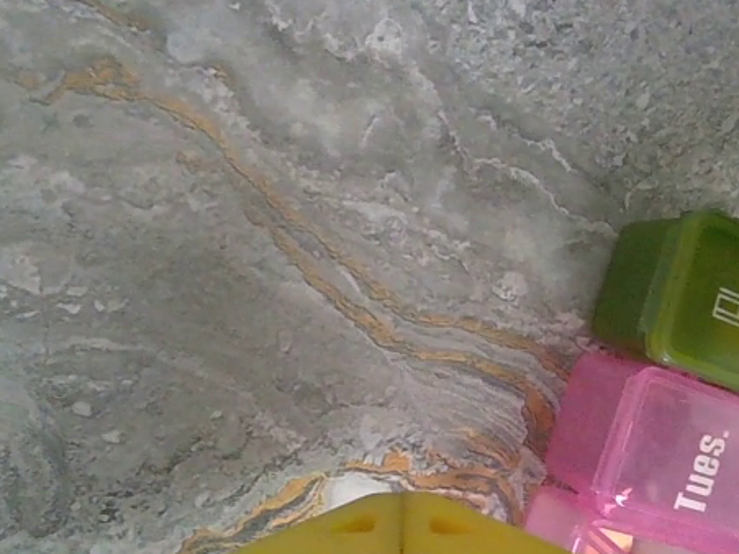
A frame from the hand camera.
range to the surface at 592,510 - 4.6 inches
the surface at 710,97-the surface at 56,397 closer to camera - the surface at 56,397
distance camera to the surface at 156,267 - 4.4 inches
distance between the surface at 184,33 and the surface at 652,549 - 5.0 inches
the surface at 184,33 depth estimate - 4.3 inches
camera range to the surface at 652,549 - 4.7 inches
estimated 3D distance, the surface at 56,397 to the surface at 710,97 - 5.6 inches
